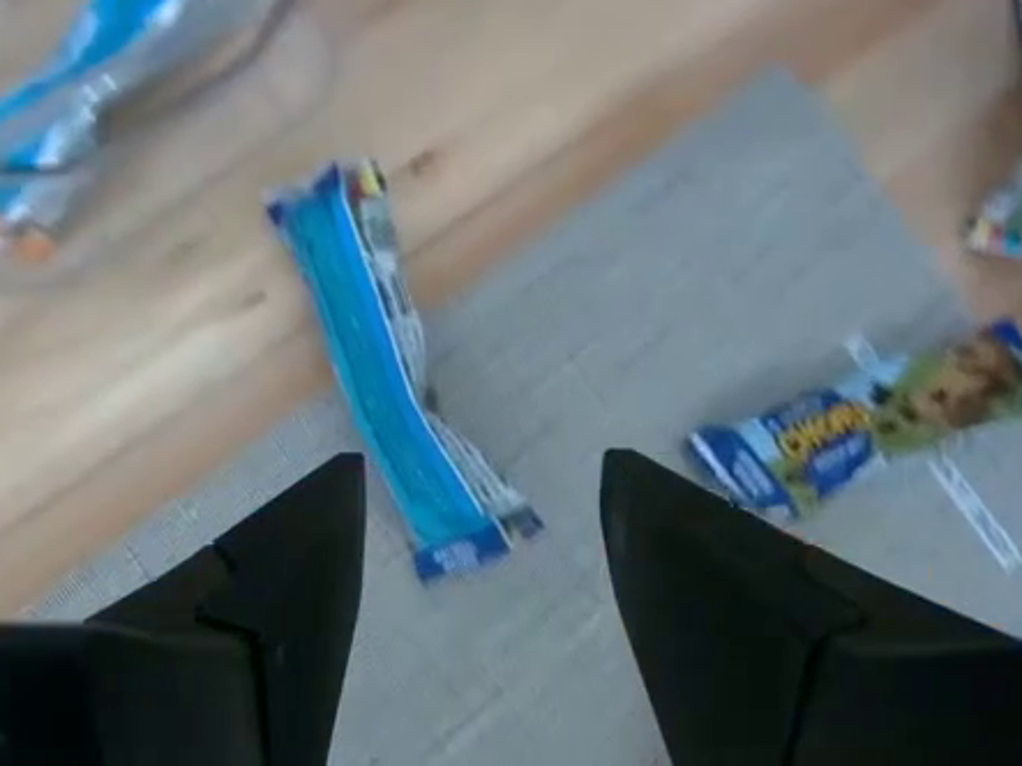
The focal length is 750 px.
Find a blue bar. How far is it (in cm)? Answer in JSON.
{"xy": [393, 372], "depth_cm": 22.5}
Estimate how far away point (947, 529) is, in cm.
27.1
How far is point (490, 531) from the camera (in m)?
0.229
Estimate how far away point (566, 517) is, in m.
0.252
